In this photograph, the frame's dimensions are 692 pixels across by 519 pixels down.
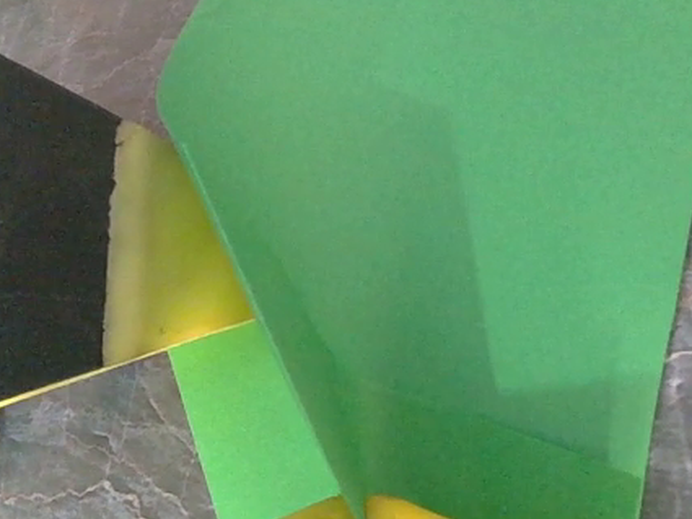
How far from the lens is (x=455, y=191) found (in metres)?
0.110

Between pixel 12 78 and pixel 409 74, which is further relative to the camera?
pixel 409 74

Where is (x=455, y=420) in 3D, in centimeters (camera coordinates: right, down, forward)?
(1.7, 2.5, 9.9)

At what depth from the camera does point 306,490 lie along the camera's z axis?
10.8cm

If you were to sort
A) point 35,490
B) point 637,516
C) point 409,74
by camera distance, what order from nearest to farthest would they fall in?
1. point 637,516
2. point 409,74
3. point 35,490

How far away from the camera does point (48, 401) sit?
154 mm

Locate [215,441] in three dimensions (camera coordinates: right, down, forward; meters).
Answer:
(-0.025, 0.035, 0.122)

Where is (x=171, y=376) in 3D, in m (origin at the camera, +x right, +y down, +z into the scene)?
(-0.037, 0.025, 0.135)

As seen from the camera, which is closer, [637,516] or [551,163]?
[637,516]

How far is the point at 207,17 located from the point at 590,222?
0.380 feet

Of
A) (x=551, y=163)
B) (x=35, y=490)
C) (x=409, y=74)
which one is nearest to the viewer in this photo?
(x=551, y=163)

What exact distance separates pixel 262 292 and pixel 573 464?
2.30 inches

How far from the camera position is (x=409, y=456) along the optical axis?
10.2 cm

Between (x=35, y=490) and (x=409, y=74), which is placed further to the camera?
(x=35, y=490)

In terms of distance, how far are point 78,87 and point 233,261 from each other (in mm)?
113

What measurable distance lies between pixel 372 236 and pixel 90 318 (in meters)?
0.051

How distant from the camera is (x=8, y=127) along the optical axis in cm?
8.8

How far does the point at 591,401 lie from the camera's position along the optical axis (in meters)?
0.088

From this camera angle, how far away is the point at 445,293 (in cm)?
10.6

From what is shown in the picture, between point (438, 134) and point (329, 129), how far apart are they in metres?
0.026

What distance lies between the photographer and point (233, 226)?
0.111 meters

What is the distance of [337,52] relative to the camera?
0.136 meters

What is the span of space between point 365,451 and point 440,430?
0.014 m
